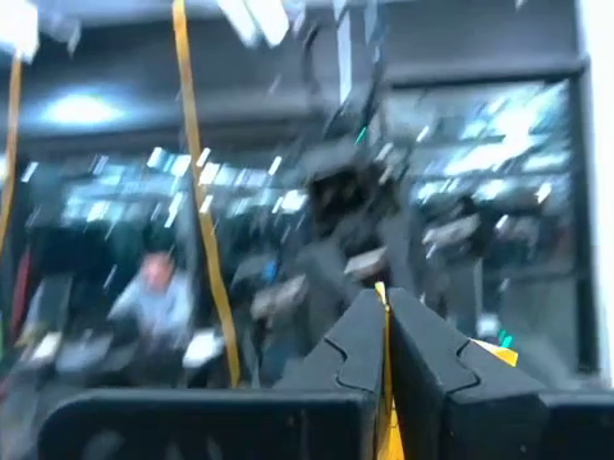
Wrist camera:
<question>Depth reading at the surface at (215,47) in feet?</question>
<answer>11.5</answer>
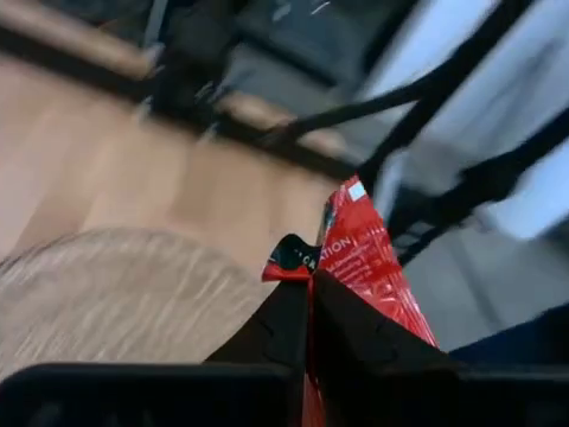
<question>Depth reading at the surface at (448,153) in feet?</question>
<answer>11.0</answer>
